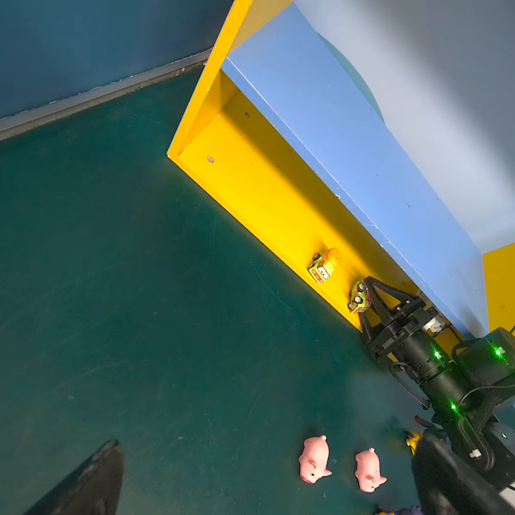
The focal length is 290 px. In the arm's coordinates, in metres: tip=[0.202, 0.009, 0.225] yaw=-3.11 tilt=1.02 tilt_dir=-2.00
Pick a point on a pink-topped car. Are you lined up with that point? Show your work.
Pink-topped car: pixel (358, 297)
Where the gripper would land, going straight down: (127, 423)
Error right in the image ≈ 0.282 m
Error up in the image ≈ 0.152 m
Image right, in the arm's axes = (cos(yaw), sin(yaw)) = (cos(-3.11), sin(-3.11)) = (-1.000, -0.032)
Image up, in the arm's axes = (-sin(yaw), cos(yaw)) = (0.032, -1.000)
Move = error right · image right + error up · image up = 0.282 · (-1.000, -0.032) + 0.152 · (0.032, -1.000) = (-0.277, -0.161) m
Goal = tip + move = (0.202, 0.009) + (-0.277, -0.161) = (-0.075, -0.152) m
Length of the move = √((-0.277)² + (-0.161)²) = 0.320 m
Lined up (within 0.02 m)? 0.320 ≥ 0.02, so no
